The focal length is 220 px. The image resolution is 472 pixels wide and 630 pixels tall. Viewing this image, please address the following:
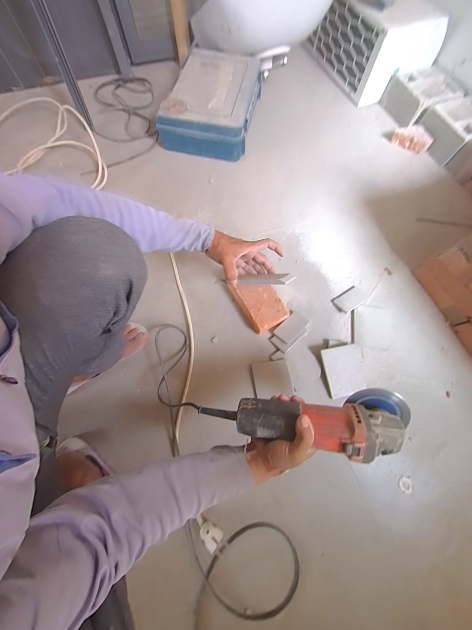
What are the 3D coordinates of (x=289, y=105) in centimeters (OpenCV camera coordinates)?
(23.4, -91.8, 97.3)

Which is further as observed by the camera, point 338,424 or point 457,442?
point 457,442

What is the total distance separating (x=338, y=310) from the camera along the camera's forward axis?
2.094ft

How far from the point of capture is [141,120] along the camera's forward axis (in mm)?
873

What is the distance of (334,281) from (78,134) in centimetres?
107.7

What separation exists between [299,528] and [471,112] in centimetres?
144.3

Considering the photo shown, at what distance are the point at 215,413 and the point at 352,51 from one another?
4.714ft

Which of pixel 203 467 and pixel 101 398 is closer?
pixel 203 467

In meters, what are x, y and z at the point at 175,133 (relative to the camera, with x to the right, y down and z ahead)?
(-0.212, -0.634, 0.777)

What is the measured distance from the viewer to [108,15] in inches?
33.03

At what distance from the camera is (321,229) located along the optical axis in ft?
2.393

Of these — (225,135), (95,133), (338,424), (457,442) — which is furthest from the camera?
(95,133)

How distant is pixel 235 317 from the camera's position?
0.634 metres

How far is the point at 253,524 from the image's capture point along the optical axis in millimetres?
471

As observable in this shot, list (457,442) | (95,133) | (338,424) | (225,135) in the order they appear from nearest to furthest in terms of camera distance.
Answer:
(338,424) → (457,442) → (225,135) → (95,133)

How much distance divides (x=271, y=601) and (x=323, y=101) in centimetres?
159.4

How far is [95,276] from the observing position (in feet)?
0.763

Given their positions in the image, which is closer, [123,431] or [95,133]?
[123,431]

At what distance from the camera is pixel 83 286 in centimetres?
23.5

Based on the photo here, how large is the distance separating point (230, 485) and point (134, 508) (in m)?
0.124

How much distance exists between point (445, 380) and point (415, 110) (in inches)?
41.12

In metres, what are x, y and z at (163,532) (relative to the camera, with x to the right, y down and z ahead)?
(-0.088, 0.266, 0.272)

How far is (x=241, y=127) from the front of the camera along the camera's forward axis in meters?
0.747
